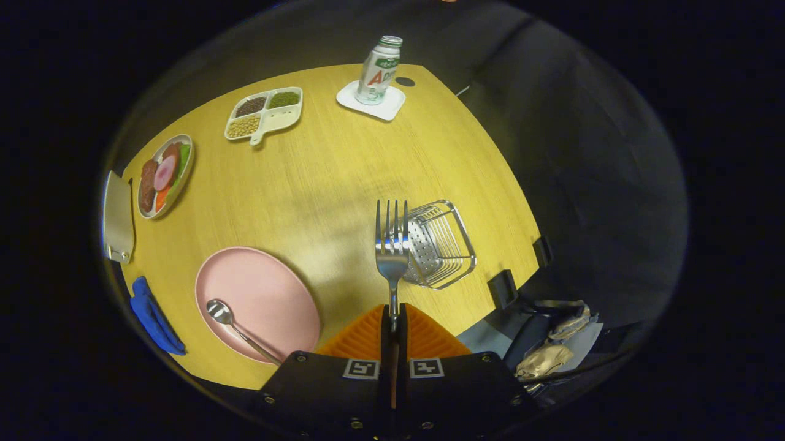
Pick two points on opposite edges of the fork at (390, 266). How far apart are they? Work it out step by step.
True size ≈ 2.3 cm
Endpoints: (377, 266), (408, 266)
Size in the image = 408 − 377 = 31 px
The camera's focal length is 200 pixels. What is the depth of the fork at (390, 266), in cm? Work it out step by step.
Depth = focal length × true size ÷ size in the image = 200 × 2.3 ÷ 31 = 14.8 cm
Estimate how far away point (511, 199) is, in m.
0.422
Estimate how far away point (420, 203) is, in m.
0.340
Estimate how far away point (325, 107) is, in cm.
33.2
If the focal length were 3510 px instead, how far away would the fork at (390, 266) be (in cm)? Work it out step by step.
Depth = focal length × true size ÷ size in the image = 3510 × 2.3 ÷ 31 = 260.4 cm
